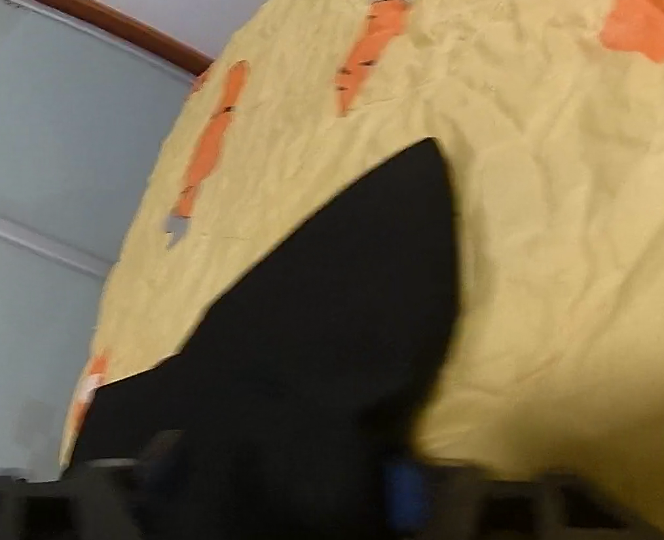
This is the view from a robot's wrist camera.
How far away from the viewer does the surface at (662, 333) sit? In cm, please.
10.3
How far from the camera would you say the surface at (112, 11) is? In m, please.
1.236
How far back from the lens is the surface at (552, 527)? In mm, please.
66
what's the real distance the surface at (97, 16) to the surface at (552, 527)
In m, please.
1.591
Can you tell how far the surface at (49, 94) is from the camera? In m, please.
1.059
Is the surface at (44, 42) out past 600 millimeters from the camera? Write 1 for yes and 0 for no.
1
